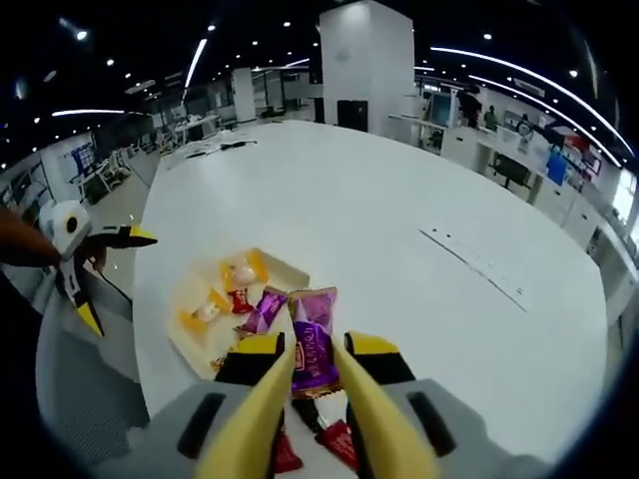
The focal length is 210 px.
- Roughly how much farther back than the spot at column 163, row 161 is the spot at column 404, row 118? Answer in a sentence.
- Along the optical axis, the spot at column 404, row 118 is offset behind the spot at column 163, row 161 by 36.5 inches.
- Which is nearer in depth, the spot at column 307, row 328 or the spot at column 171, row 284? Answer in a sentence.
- The nearer to the camera, of the spot at column 307, row 328 and the spot at column 171, row 284, is the spot at column 307, row 328.
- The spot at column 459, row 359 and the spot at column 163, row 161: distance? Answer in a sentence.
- The spot at column 163, row 161 lies at a distance from the spot at column 459, row 359 of about 64.8 inches.
